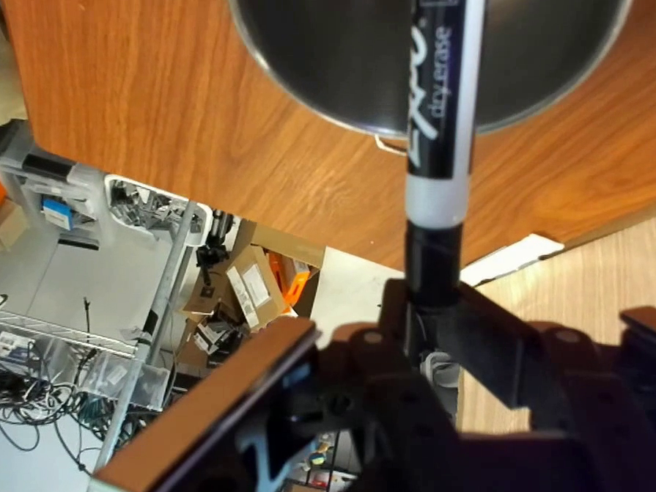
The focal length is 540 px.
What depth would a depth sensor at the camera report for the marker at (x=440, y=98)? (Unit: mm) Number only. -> 127
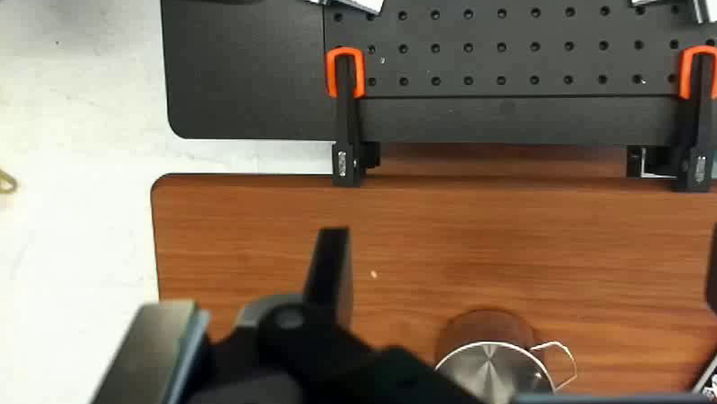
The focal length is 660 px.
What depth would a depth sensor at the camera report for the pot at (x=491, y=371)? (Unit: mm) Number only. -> 501
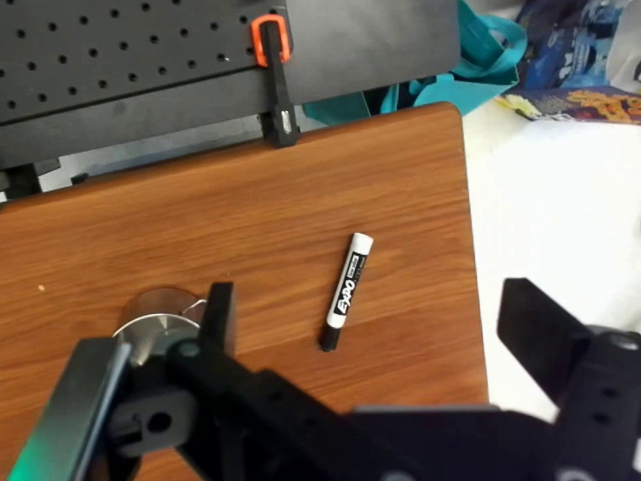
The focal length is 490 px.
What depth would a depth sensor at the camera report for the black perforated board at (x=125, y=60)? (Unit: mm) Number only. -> 404
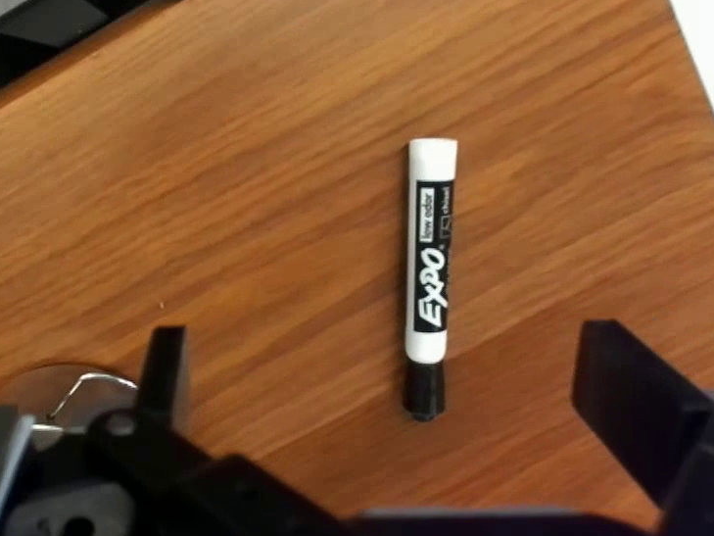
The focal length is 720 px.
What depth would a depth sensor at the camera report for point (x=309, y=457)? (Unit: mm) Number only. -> 334
